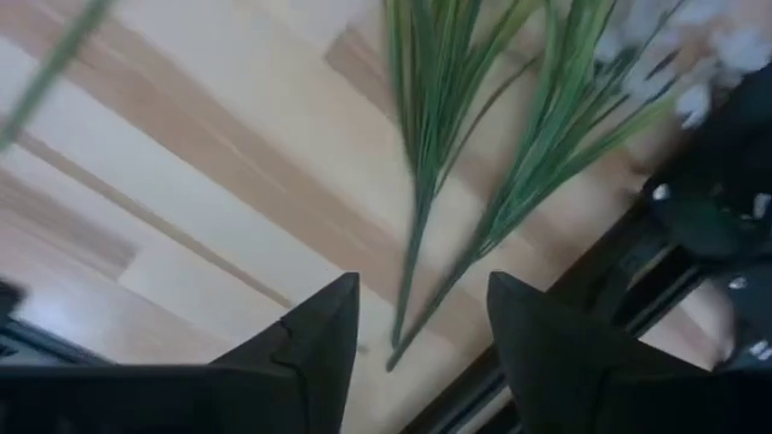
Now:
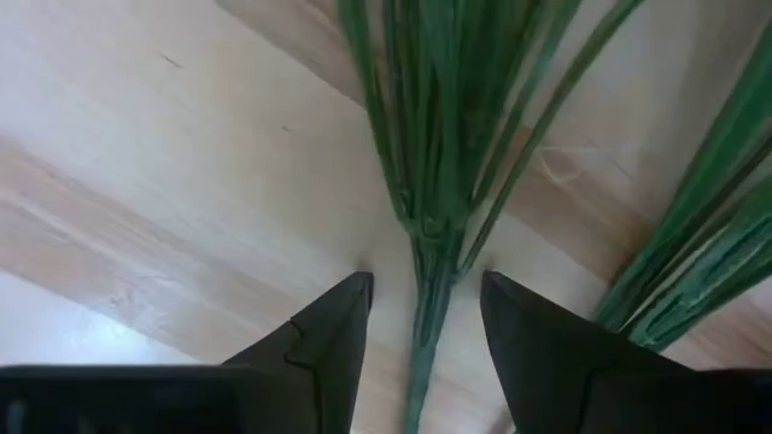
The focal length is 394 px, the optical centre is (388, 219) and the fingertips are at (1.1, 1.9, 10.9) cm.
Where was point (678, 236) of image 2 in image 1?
[512, 174]
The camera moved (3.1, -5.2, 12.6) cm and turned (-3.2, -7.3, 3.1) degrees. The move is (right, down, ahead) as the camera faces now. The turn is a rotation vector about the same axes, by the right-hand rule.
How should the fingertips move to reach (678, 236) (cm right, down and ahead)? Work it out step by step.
Match in image 1: (512, 174)
Lens distortion: small
Corrected for the turn = (512, 174) rotated by (3.2, 7.3, -3.1) degrees = (568, 140)
Shift in x = 568 - 678 = -110 px
Pixels from centre = 568 - 388 = 180 px
Depth = (focal length * move right - pixels from centre * move ahead) / shift = (394 * 3.1 - 180 * 12.6) / (-110) = (1221.4 - 2268) / (-110) = -1046.6 / (-110) = 9.5 cm
Right of the camera = (x - centre x) * depth / focal length = (678 - 388) * 9.5 / 394 = 7.0 cm
Down from the camera = (y - centre y) * depth / focal length = (236 - 219) * 9.5 / 394 = 0.4 cm
From the fingertips = (right, down, depth) - fingertips = (7.0, 0.4, 9.5) - (1.1, 1.9, 10.9) = (5.9, -1.5, -1.4) cm
Between the fingers? no
